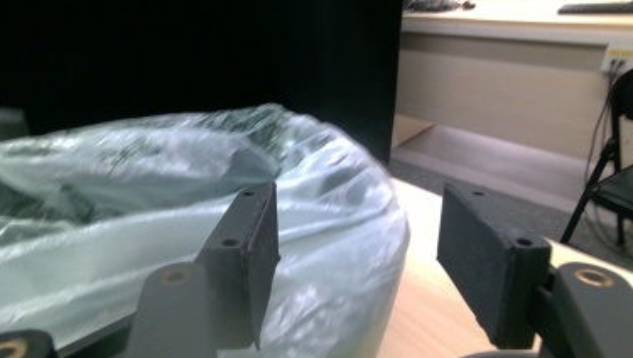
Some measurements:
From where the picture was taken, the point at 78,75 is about 1146 mm away.
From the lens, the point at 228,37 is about 1477 mm away.
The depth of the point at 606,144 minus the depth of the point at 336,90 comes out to -767 mm.
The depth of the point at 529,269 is 69 mm.
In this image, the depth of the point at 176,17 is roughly 1300 mm.
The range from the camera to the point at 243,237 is 75 mm.
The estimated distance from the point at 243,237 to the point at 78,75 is 1331 mm.
